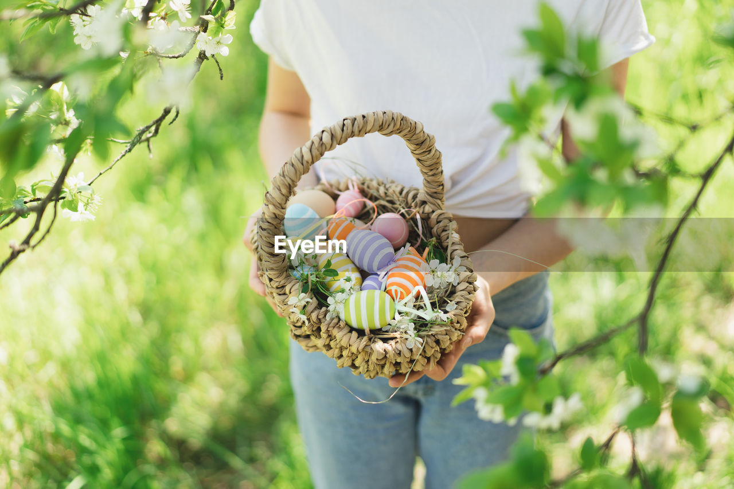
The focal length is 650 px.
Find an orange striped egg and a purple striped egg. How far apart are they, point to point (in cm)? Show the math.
Orange striped egg: pixel (405, 275), depth: about 74.5 cm
Purple striped egg: pixel (369, 250), depth: about 80.1 cm
Difference across the image: about 5.0 cm
Depth difference = 80.1 - 74.5 = 5.6 cm
Straight-line distance = sqrt(difference across the image^2 + depth difference^2) = sqrt(5.0^2 + 5.6^2) = 7.5 cm
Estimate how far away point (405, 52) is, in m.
0.78
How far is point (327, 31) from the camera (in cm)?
79.0
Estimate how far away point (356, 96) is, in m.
0.80
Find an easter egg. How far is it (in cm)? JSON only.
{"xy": [369, 310], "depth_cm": 70.9}
